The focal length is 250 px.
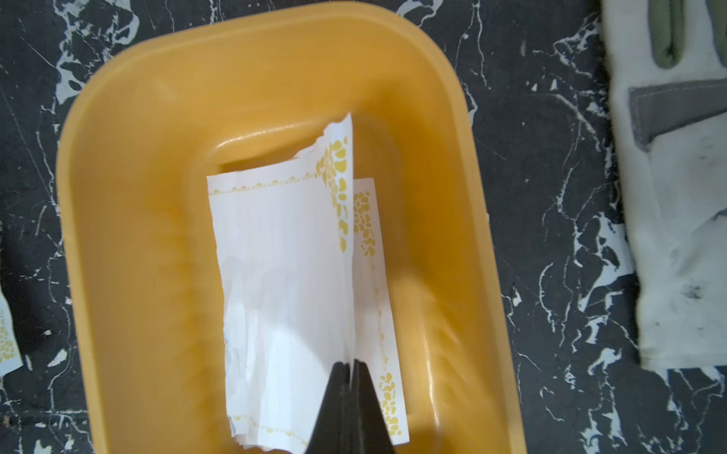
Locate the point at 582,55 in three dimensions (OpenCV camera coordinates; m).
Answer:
(0.145, -0.103, 0.160)

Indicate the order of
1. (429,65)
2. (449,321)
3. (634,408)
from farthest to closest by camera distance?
1. (634,408)
2. (449,321)
3. (429,65)

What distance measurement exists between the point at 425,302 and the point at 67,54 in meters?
0.278

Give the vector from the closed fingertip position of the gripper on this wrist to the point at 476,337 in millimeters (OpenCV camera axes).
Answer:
(53, -8, 14)

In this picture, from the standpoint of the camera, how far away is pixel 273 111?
0.146 meters

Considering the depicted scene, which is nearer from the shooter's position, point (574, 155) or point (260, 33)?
point (260, 33)

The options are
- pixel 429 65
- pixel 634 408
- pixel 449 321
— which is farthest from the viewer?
pixel 634 408

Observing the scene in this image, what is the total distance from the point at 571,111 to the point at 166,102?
0.229m

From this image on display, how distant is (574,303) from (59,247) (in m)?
0.335

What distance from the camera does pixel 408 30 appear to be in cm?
9.5

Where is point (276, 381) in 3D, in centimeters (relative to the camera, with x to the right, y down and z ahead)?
(-4.1, 7.7, 13.9)

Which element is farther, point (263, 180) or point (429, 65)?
point (263, 180)

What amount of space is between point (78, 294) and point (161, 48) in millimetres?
96

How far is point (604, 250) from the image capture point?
159mm

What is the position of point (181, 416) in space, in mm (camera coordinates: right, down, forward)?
(-85, 86, 126)

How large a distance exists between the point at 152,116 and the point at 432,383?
0.653ft

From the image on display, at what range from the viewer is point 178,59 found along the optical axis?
0.103 m

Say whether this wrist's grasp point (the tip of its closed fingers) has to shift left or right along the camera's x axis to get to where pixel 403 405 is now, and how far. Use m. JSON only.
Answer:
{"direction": "right", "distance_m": 0.029}

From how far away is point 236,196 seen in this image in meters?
0.149

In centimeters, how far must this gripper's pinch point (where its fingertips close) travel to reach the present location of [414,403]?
8.1

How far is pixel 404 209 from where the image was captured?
15.3 centimetres

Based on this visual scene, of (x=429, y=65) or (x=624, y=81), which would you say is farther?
(x=624, y=81)

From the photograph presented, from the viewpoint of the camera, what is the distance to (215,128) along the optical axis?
0.146 metres

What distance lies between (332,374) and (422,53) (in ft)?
0.369

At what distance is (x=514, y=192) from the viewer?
0.161m

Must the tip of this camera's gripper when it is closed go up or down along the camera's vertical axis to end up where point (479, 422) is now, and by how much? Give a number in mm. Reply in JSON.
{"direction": "down", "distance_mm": 33}

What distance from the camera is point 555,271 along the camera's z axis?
0.160 m
